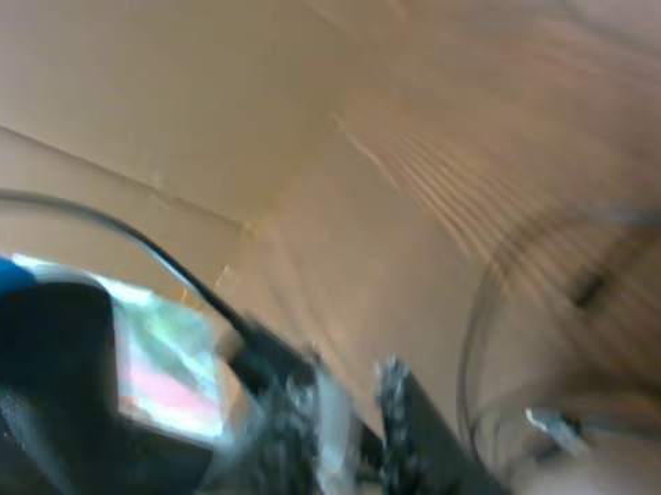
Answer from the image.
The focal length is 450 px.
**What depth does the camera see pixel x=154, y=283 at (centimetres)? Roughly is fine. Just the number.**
88

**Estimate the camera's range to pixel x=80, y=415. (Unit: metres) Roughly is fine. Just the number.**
0.16

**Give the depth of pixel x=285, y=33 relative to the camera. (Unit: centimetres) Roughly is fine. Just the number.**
69

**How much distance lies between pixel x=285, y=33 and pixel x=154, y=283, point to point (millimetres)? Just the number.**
522

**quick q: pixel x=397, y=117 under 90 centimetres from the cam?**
yes

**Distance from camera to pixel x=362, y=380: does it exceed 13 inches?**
yes

